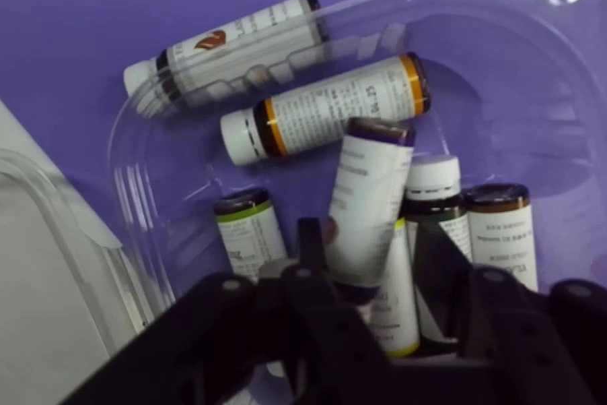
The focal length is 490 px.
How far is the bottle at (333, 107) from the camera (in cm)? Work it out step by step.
Physical span ≈ 7.7 cm
Endpoints: (224, 142), (426, 79)
Span in the image = √((426 - 224)² + (142 - 79)²) = 212 px
Distance from the camera = focal length · physical span / span in the image = 490 · 7.7 / 212 = 17.8 cm
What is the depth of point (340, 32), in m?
0.195
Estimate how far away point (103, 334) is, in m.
0.233
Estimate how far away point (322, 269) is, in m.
0.132
